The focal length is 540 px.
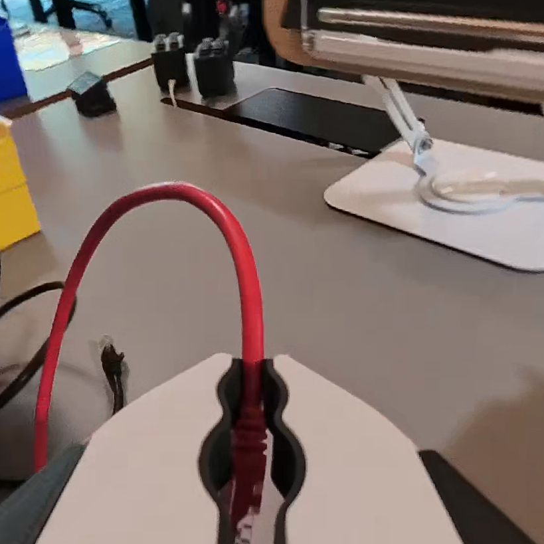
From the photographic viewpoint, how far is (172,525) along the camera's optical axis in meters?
0.073

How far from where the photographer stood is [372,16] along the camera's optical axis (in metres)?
0.423

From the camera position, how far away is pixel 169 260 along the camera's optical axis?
49.2 centimetres

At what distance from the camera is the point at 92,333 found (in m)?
0.413

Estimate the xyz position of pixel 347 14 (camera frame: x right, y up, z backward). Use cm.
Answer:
(5.2, 17.5, -43.7)

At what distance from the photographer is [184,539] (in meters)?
0.071

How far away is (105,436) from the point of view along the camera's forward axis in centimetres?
9.3

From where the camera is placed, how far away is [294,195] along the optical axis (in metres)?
0.565

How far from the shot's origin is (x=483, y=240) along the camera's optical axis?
0.456m

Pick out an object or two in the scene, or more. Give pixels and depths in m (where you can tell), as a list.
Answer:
- table (514, 339): 0.362 m
- red cord (248, 298)

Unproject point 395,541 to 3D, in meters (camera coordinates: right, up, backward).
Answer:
(0.018, -0.040, -0.072)
